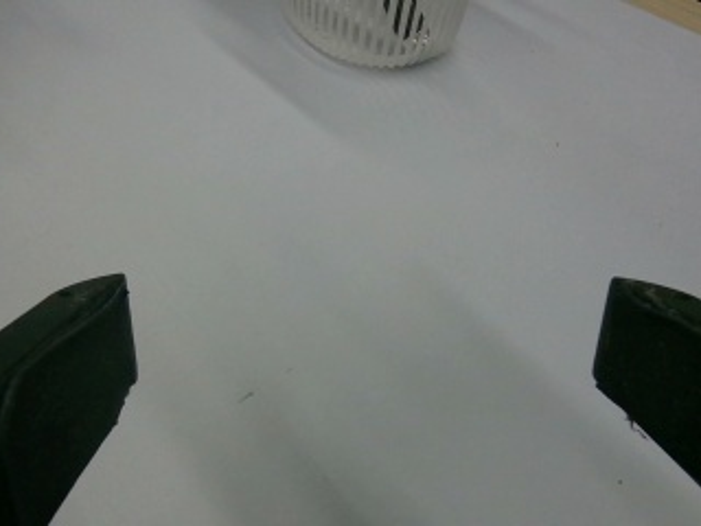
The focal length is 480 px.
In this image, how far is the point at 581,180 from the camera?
10.13 inches

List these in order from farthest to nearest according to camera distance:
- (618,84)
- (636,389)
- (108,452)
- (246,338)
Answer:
(618,84), (246,338), (108,452), (636,389)

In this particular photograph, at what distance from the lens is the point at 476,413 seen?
0.19m

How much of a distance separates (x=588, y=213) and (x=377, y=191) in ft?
0.35

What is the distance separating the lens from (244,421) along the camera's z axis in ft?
0.58

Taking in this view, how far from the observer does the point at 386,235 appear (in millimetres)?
229

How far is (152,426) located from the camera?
0.17 metres

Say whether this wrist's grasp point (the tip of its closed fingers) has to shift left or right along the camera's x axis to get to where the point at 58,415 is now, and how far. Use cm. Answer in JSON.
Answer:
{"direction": "left", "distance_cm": 3.9}

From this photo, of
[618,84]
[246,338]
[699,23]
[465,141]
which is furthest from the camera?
[699,23]

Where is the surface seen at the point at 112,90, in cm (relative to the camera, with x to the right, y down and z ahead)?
(-14.0, -10.2, 27.2)

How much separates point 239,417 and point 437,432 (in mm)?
75

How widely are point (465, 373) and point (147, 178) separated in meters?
0.18

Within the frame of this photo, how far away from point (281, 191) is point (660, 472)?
0.20 m

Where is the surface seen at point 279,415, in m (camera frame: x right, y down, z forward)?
(-0.027, 0.058, 0.179)

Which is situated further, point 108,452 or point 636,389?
point 108,452

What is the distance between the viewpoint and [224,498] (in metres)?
0.16

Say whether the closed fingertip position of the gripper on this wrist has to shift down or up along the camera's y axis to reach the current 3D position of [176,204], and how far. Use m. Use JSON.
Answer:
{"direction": "up", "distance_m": 0.035}

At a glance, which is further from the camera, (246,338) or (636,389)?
(246,338)

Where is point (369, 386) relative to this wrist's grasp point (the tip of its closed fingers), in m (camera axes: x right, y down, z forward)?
(0.005, 0.042, 0.076)

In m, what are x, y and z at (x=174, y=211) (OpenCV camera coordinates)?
(-0.086, -0.025, 0.228)

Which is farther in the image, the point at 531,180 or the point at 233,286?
the point at 531,180

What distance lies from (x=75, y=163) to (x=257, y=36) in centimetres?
14.5

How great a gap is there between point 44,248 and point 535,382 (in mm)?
222

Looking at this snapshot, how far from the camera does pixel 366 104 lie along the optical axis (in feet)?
0.91

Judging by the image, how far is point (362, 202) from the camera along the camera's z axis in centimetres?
23.9

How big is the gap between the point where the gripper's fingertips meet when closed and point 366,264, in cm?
10.7

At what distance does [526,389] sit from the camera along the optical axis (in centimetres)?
19.3
